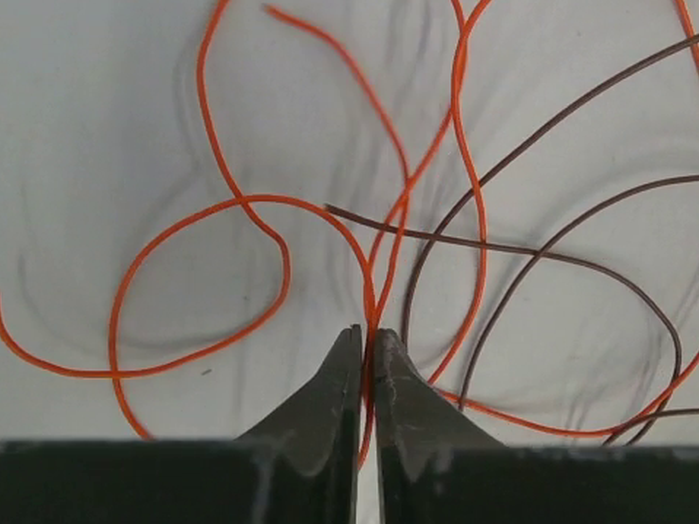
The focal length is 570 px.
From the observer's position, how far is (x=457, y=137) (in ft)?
0.534

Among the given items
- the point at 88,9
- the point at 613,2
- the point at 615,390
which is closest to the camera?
the point at 88,9

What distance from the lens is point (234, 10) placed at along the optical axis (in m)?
0.149

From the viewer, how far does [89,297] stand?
15.8 centimetres

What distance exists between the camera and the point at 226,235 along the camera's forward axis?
0.526 ft

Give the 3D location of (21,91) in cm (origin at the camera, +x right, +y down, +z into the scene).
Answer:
(-8.1, -4.2, 14.5)

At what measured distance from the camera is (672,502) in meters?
0.031

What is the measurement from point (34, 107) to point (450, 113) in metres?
0.109

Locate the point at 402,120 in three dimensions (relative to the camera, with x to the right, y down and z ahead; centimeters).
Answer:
(1.5, -4.0, 16.2)

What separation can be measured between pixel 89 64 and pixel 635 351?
0.616 ft

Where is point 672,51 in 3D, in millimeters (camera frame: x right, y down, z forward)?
(98, -64, 170)

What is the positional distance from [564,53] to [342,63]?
2.59 inches

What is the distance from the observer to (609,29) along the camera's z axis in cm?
16.6

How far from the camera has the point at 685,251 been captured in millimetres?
186

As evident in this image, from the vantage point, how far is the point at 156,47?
147 millimetres

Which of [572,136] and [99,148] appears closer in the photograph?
[99,148]

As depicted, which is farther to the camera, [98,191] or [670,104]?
[670,104]

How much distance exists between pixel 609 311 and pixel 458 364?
0.054 m

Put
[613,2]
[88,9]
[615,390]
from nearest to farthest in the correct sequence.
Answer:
1. [88,9]
2. [613,2]
3. [615,390]

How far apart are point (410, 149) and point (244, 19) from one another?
5.6cm

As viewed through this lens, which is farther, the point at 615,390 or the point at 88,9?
the point at 615,390

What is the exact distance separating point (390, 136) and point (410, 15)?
3.3 centimetres

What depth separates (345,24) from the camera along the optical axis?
0.154 m
